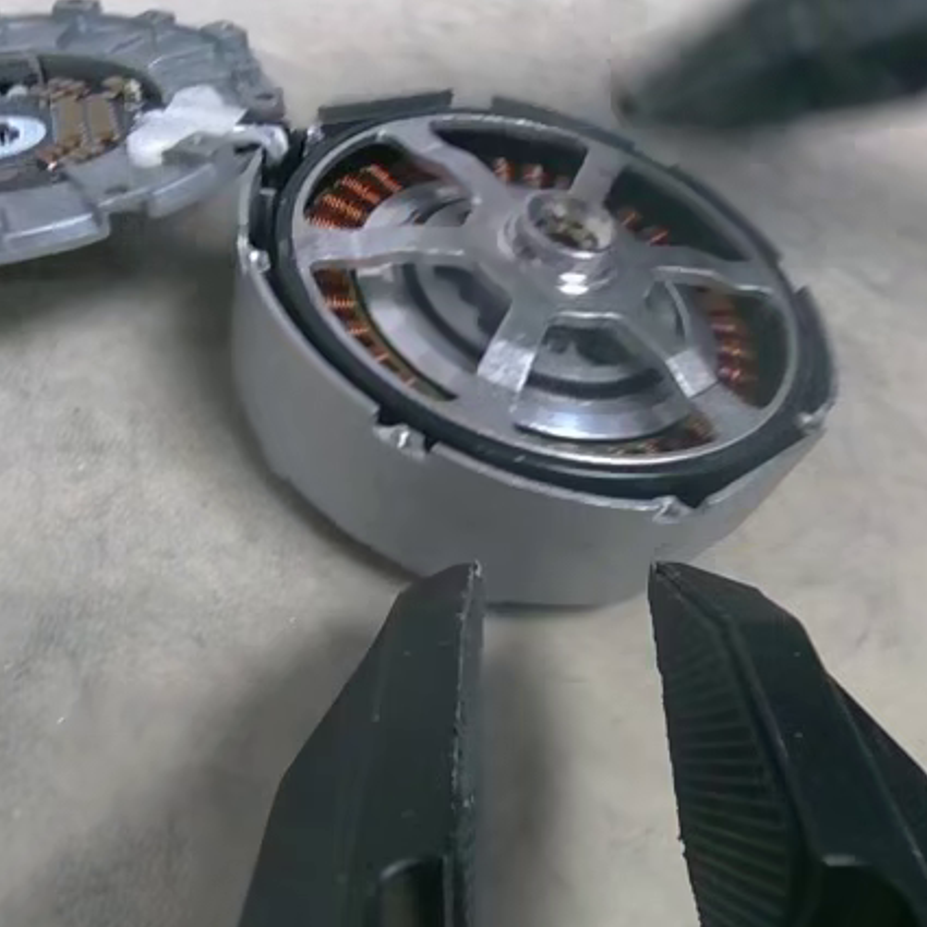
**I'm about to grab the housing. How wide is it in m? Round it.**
0.08

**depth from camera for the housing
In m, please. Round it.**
0.10

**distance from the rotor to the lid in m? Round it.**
0.09

